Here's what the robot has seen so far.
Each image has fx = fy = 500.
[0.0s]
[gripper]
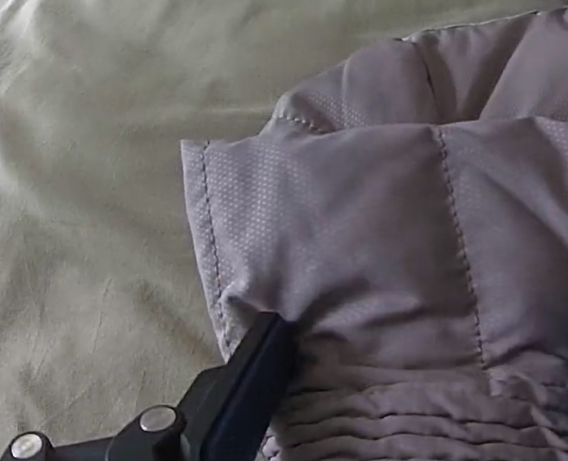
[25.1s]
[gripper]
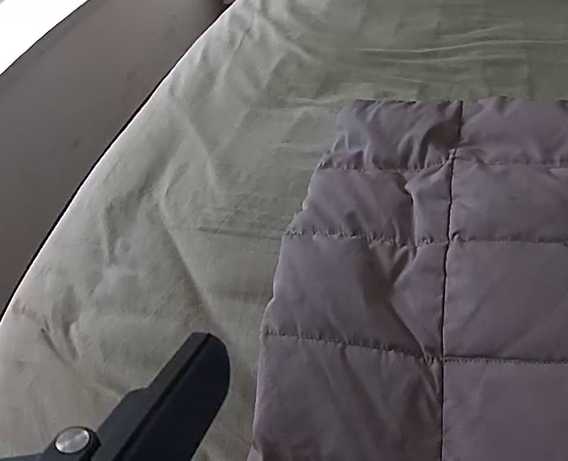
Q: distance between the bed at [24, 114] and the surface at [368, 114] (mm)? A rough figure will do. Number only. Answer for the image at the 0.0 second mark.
201

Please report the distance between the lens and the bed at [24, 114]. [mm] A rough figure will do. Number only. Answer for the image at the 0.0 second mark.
251

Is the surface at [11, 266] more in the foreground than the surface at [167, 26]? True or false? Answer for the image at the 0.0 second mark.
true

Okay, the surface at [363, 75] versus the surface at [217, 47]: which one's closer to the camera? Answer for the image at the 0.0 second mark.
surface at [363, 75]

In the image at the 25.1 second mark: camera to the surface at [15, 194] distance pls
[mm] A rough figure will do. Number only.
1206

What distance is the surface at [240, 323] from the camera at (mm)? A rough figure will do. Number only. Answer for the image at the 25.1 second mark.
393

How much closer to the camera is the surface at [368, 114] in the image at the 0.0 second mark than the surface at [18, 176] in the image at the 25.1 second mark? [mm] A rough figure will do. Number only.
1047

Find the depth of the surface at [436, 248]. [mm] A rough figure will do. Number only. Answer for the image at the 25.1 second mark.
294

